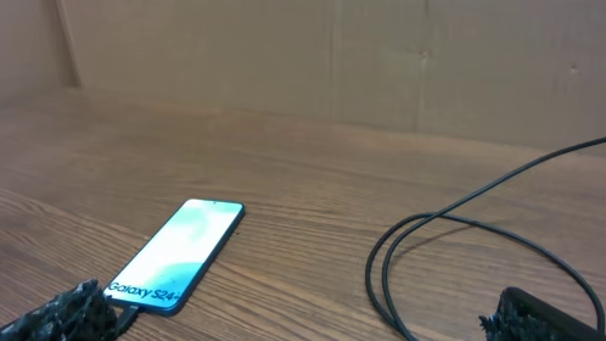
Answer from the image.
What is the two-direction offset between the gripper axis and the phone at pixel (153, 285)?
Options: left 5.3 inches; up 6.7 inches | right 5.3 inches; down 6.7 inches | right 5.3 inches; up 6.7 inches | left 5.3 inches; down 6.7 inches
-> left 5.3 inches; down 6.7 inches
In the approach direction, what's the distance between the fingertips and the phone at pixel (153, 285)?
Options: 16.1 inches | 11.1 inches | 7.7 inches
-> 7.7 inches
